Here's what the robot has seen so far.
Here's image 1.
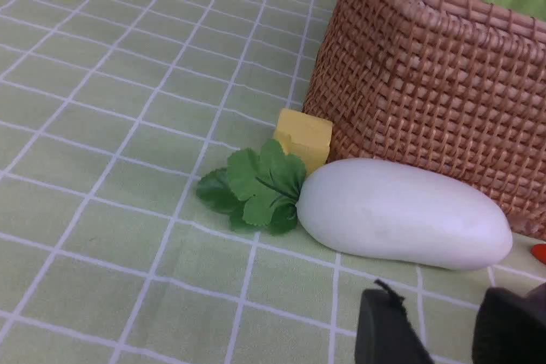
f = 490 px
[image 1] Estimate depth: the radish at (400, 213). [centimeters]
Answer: approx. 24 cm
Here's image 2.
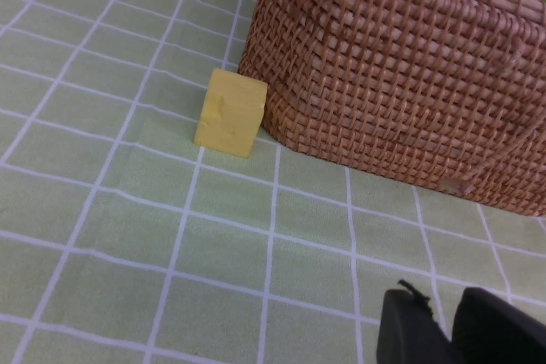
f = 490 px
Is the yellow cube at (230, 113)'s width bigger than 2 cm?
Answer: yes
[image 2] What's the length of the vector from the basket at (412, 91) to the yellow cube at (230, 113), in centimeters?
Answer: approx. 10 cm
